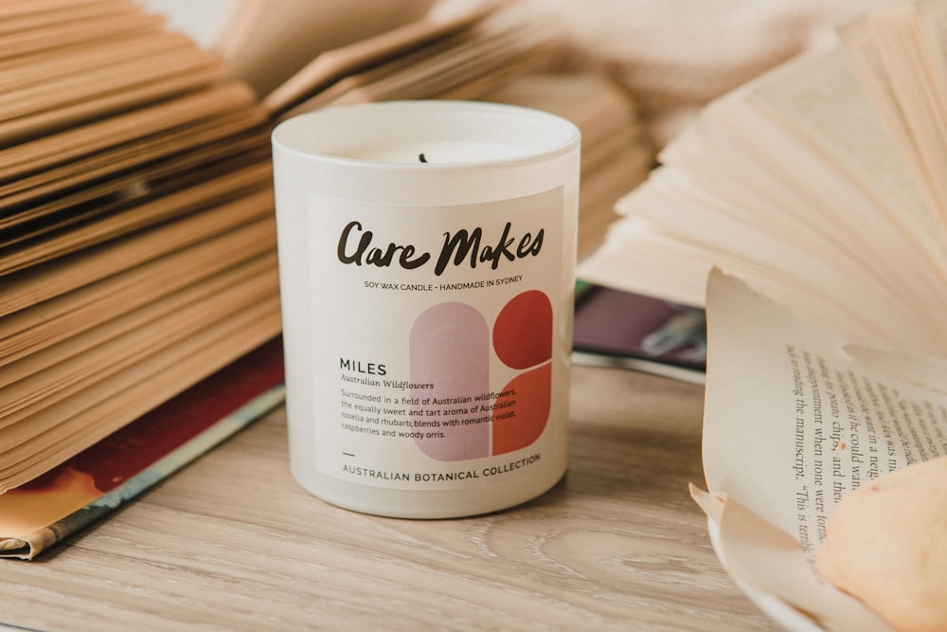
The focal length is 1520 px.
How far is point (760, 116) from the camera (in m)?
0.436
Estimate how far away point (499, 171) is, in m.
0.364
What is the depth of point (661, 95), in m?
0.615
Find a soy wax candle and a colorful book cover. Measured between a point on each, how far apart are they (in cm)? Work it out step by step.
Soy wax candle: at (426, 303), depth ≈ 36.9 cm
Colorful book cover: at (638, 333), depth ≈ 48.4 cm
Offset in the image plane ≈ 6.5 cm
Depth offset = 48.4 - 36.9 = 11.5 cm
Distance = √(offset in the image plane² + depth offset²) = √(6.5² + 11.5²) = 13.2 cm
